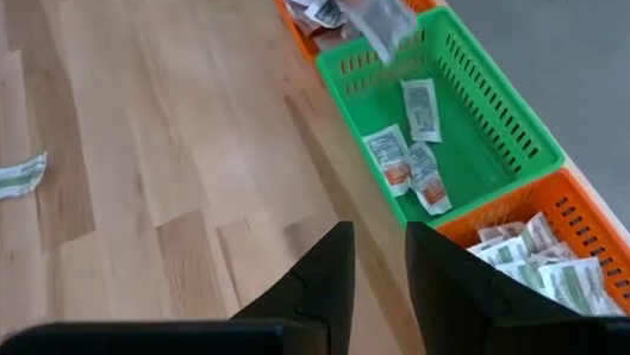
**What's the depth to the spot at pixel [355, 20]?**
20.3cm

**Which is nearer in depth, the spot at pixel [337, 148] or the spot at pixel [550, 47]?**
the spot at pixel [337, 148]

**For my depth test, please say which of the spot at pixel [345, 170] and the spot at pixel [532, 305] is the farther object.**
the spot at pixel [345, 170]

**quick q: the spot at pixel [571, 107] under 200cm from the cam? Yes or no?**
yes

**dist the spot at pixel [345, 170] to the spot at pixel [532, 305]?**
25.1cm

